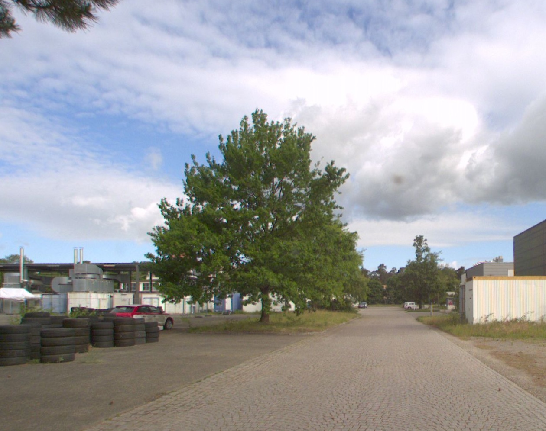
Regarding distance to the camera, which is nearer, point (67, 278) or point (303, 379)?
point (303, 379)

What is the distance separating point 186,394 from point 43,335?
5.66m

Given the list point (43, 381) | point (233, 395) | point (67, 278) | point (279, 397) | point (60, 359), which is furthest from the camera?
point (67, 278)

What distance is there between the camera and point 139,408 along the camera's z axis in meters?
6.69

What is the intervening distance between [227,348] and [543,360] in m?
10.3

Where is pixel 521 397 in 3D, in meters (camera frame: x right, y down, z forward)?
(3.74, 2.68, 5.39)

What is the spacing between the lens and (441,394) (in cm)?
595

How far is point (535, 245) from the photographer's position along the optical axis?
1722 inches

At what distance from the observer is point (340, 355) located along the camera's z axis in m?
11.8

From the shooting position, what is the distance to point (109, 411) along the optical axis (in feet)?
21.2

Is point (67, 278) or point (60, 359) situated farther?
point (67, 278)

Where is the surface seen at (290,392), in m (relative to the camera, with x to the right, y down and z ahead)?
(0.26, 2.98, 7.04)

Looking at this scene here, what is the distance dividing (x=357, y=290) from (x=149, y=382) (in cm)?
4242

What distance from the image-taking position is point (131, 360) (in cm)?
1214

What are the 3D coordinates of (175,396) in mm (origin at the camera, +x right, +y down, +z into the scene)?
(-1619, 3035, 7396)

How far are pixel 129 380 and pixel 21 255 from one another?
66811 millimetres

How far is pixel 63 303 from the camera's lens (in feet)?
211

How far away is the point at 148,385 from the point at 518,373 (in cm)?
742

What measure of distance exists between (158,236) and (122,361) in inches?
411

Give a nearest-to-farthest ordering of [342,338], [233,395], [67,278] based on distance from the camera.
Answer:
[233,395] < [342,338] < [67,278]

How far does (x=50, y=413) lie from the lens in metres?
6.56

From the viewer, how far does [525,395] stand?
5.53 metres
